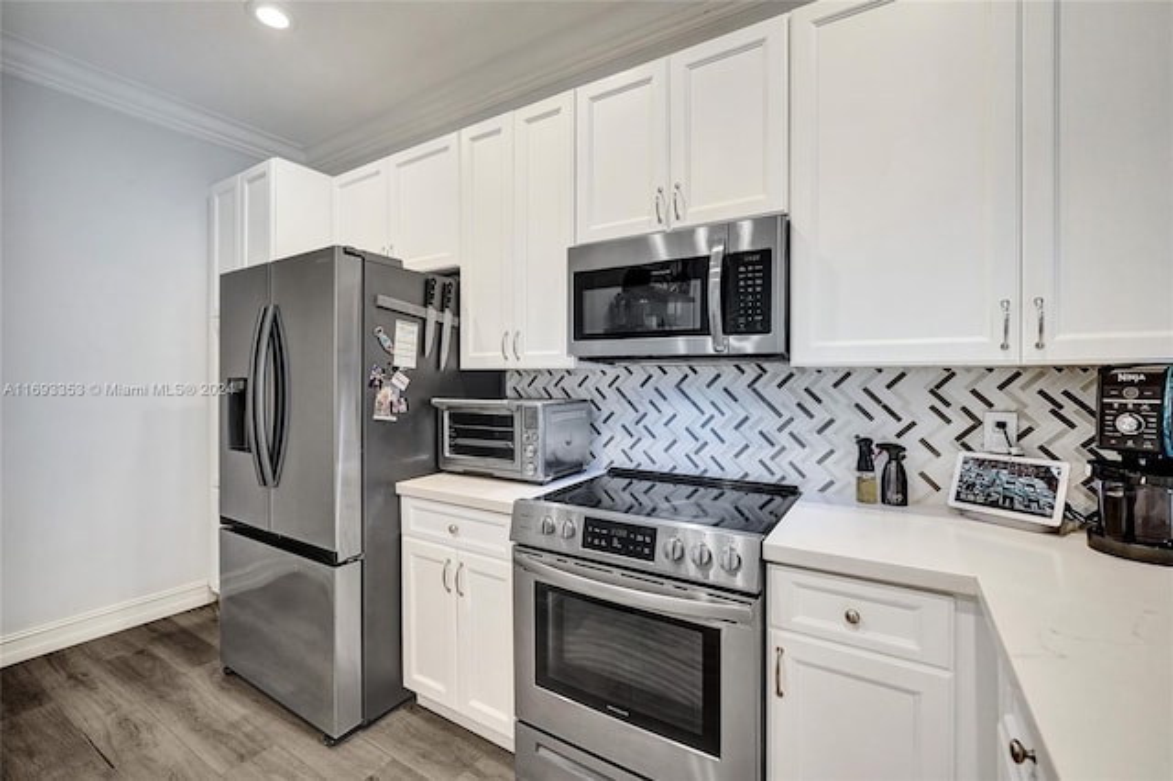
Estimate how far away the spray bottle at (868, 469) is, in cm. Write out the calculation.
Endpoints: (864, 436), (868, 504)
Actual span ≈ 22.1 cm
Span in the image = √((868 - 864)² + (504 - 436)²) = 68 px
Focal length ≈ 530 px
Depth = focal length · actual span / span in the image = 530 · 22.1 / 68 = 172.2 cm
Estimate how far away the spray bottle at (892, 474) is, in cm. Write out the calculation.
Endpoints: (890, 442), (895, 506)
Actual span ≈ 20.5 cm
Span in the image = √((895 - 890)² + (506 - 442)²) = 64 px
Depth = focal length · actual span / span in the image = 530 · 20.5 / 64 = 169.8 cm
